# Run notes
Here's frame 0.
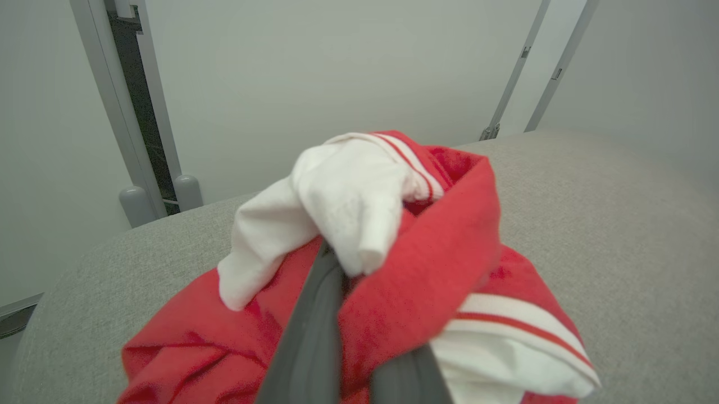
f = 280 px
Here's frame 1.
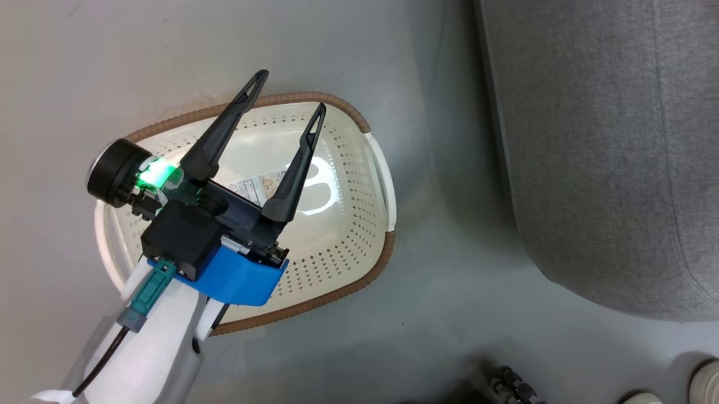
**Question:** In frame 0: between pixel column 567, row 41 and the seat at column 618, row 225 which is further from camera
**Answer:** pixel column 567, row 41

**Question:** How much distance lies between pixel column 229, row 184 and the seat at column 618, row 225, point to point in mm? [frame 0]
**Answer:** 609

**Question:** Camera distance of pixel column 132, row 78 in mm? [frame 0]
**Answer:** 359

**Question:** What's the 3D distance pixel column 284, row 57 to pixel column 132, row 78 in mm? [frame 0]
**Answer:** 222

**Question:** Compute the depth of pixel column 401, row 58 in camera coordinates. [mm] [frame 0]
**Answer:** 613

